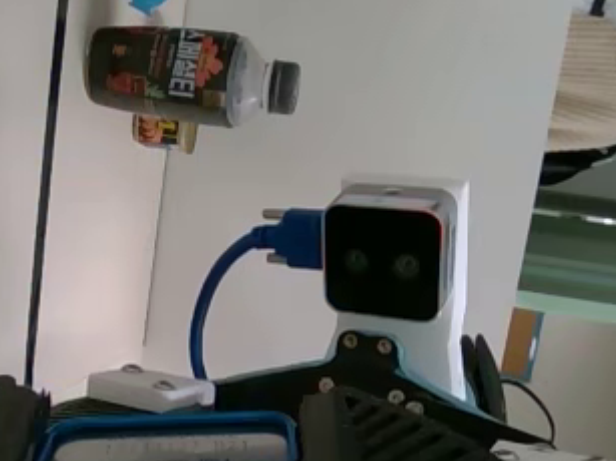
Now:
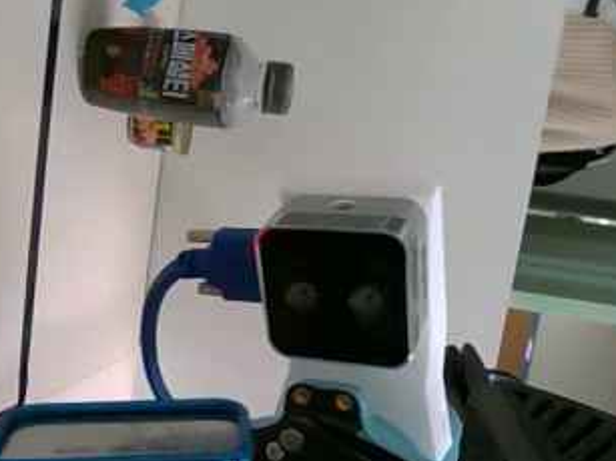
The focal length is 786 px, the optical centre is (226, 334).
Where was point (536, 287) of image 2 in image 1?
[541, 287]
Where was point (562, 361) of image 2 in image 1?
[566, 360]
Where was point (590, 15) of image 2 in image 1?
[596, 14]
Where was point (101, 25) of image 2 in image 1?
[107, 24]
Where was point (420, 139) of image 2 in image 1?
[425, 138]
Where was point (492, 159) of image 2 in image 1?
[498, 158]
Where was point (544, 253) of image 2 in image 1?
[549, 253]
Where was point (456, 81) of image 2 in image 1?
[462, 80]
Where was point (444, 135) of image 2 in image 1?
[449, 134]
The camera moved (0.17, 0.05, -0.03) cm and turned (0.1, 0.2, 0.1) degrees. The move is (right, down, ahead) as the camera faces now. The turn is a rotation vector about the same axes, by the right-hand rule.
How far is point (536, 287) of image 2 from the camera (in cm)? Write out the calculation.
In image 1: (541, 287)
Lens distortion: small
With the camera's turn undone = (541, 287) rotated by (-0.1, -0.2, -0.1) degrees = (538, 288)
Shift in x = 538 − 536 = 2 px, too small to triangulate
Depth by eye ≈ 176.1 cm
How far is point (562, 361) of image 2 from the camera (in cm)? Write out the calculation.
In image 1: (566, 360)
Lens distortion: small
With the camera's turn undone = (566, 360) rotated by (-0.1, -0.2, -0.1) degrees = (563, 361)
Shift in x = 563 − 562 = 1 px, too small to triangulate
Depth by eye ≈ 244.2 cm
